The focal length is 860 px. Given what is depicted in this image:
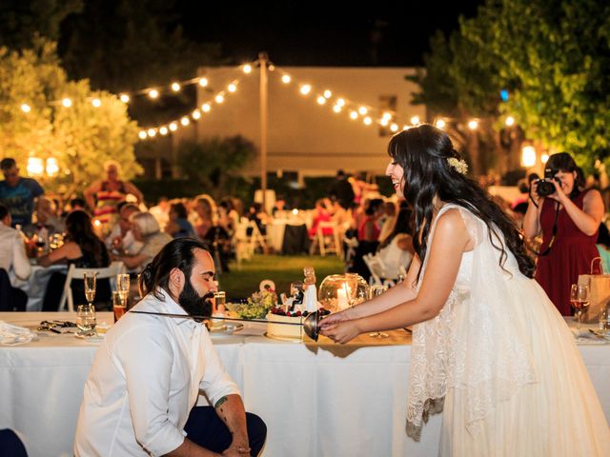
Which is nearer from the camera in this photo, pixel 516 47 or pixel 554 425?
pixel 554 425

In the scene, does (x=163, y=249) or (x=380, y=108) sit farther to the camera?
(x=380, y=108)

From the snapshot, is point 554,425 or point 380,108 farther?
point 380,108

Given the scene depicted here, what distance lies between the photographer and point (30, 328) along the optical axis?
400cm

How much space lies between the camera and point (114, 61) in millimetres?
27094

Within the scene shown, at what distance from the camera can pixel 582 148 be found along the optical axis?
580 inches

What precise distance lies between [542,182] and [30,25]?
1628cm

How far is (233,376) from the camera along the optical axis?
3676 millimetres

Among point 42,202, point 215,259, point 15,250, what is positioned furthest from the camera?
point 215,259

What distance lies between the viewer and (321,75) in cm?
2995

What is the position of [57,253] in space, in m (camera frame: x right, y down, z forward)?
(-1.94, 0.20, 6.70)

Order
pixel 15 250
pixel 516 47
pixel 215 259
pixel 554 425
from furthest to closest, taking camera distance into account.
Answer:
pixel 516 47, pixel 215 259, pixel 15 250, pixel 554 425

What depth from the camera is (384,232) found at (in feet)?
31.2

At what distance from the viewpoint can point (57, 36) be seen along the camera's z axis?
19.4 metres

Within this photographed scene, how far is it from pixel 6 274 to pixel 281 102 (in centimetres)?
2511

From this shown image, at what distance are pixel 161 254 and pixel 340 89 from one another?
90.8 ft

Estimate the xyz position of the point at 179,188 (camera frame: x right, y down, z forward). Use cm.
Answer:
(-389, -126, 2656)

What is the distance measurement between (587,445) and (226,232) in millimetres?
10368

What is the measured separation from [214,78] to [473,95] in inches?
344

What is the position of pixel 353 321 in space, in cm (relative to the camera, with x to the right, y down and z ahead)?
(16, 32, 293)

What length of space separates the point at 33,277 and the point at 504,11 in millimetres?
12087

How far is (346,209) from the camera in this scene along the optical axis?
1677 cm

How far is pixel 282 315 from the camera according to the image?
380 cm
